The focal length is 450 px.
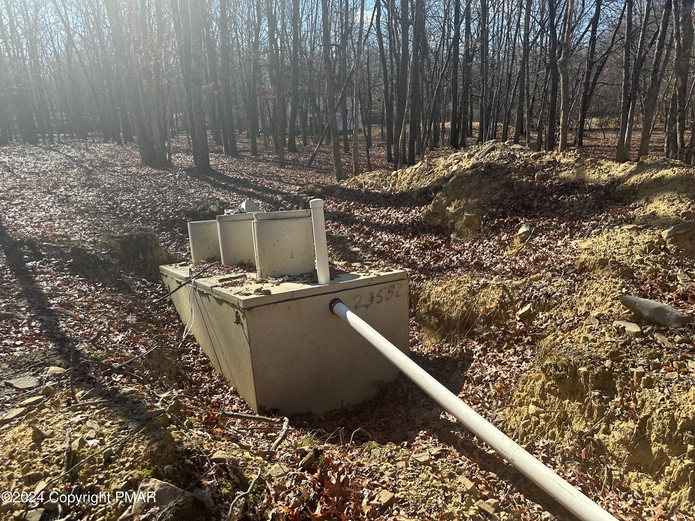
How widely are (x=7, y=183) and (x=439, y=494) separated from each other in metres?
17.4

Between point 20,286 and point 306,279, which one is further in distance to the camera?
point 20,286

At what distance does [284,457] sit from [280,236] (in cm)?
307

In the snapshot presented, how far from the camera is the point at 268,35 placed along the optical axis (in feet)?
82.0

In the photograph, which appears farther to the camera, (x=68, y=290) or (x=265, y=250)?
(x=68, y=290)

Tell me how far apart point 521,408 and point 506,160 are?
7.22 metres

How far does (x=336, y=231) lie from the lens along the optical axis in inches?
432

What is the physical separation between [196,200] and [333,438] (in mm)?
10568

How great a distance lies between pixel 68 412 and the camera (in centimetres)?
367

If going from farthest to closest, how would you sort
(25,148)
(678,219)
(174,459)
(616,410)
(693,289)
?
(25,148) → (678,219) → (693,289) → (616,410) → (174,459)

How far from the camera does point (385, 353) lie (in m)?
4.45

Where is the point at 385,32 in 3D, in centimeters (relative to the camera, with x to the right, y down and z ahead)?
(260, -1543, 3025)

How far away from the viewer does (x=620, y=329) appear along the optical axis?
469 cm

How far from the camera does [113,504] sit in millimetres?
2865

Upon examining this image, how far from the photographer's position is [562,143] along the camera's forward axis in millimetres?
12656

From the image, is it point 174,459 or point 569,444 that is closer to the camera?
point 174,459

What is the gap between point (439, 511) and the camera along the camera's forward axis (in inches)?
136

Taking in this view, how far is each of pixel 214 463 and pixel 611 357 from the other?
150 inches

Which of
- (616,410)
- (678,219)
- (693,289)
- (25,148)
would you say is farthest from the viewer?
(25,148)

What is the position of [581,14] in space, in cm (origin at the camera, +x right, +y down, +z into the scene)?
(966, -1013, 1842)

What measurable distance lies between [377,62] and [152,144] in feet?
100

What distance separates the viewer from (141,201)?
13.7 metres

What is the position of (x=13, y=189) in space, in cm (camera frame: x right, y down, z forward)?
(-1066, -225, 1423)
